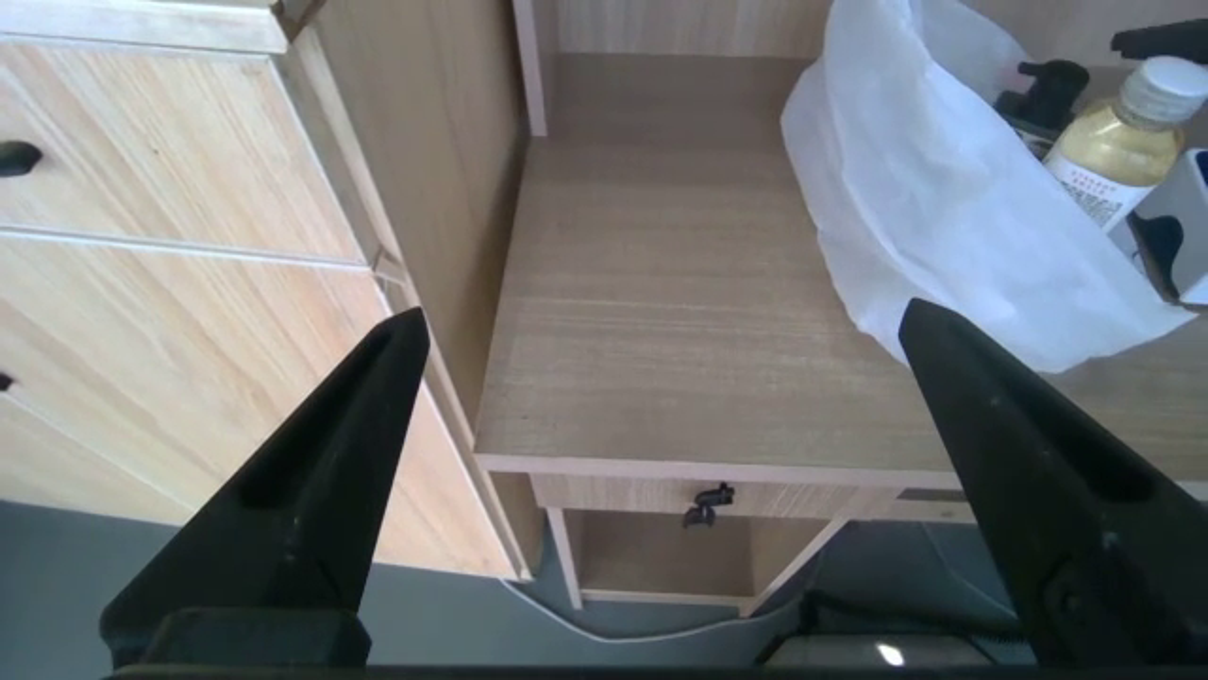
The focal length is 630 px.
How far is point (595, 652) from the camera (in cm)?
102.0
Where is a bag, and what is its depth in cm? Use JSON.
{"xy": [954, 227], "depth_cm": 41.2}
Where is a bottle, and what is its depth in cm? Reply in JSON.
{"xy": [1114, 153], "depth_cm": 38.7}
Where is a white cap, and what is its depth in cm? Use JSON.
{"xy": [1163, 93], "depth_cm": 36.0}
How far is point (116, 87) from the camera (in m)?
0.275
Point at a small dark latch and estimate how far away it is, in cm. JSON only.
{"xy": [720, 497], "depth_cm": 45.8}
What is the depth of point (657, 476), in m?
0.430
